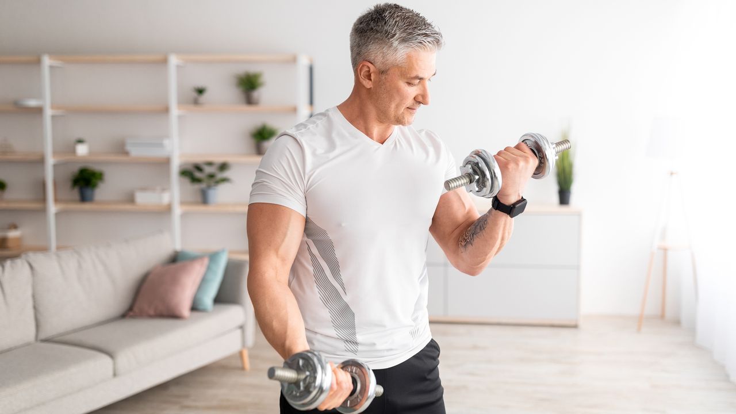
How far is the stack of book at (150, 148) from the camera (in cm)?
486.7
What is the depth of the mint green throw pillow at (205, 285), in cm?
362.7
